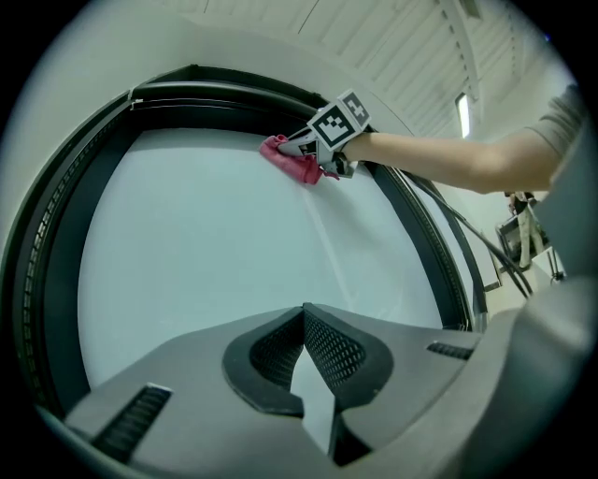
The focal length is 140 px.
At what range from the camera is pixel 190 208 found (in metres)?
0.171

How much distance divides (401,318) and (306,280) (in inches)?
9.52

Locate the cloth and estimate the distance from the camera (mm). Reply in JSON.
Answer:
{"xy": [294, 162], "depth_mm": 288}

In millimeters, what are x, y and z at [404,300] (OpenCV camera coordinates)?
(243, 146, 274)

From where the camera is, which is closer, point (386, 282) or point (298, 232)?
point (298, 232)

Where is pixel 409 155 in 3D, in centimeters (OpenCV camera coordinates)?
(18.5, -14.1, 18.4)

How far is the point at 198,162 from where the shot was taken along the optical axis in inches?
8.36

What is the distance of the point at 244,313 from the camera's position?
0.475 feet

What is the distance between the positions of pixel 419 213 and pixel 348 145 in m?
0.383

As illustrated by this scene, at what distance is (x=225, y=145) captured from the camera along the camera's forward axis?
263 millimetres

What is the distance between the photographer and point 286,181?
283 mm

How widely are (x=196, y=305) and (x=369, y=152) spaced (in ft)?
1.140

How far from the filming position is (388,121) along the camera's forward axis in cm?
132.9

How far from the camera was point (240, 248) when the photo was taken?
0.180 m

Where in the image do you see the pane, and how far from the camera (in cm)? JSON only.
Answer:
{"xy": [206, 253], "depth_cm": 15.7}

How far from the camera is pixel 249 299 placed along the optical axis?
6.10 inches

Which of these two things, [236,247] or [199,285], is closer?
[199,285]

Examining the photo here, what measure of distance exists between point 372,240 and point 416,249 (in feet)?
0.861
